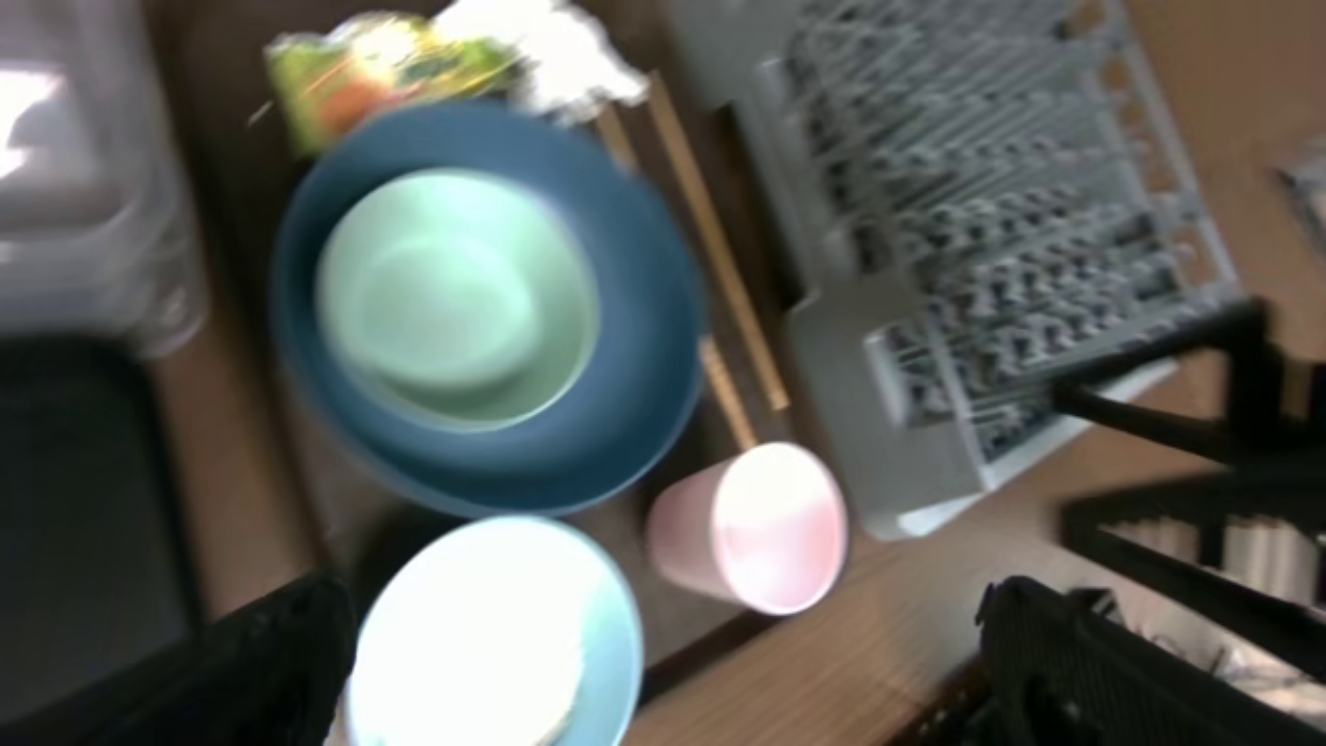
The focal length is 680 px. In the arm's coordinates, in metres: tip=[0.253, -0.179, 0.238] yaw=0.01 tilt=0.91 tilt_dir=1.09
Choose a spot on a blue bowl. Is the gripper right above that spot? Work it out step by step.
Blue bowl: pixel (545, 465)
Where the gripper would land: (394, 597)
Offset right in the image ≈ 0.070 m
Offset up in the image ≈ 0.062 m
Image right, in the arm's axes = (cos(yaw), sin(yaw)) = (cos(0.01), sin(0.01)) = (1.000, 0.010)
Image up, in the arm's axes = (-sin(yaw), cos(yaw)) = (-0.010, 1.000)
Move = offset right · image right + offset up · image up = 0.070 · (1.000, 0.010) + 0.062 · (-0.010, 1.000) = (0.069, 0.063) m
New position = tip + move = (0.253, -0.179) + (0.069, 0.063) = (0.322, -0.116) m
Length of the move = √(0.069² + 0.063²) = 0.093 m
Lined up (within 0.02 m)? 0.093 ≥ 0.02, so no
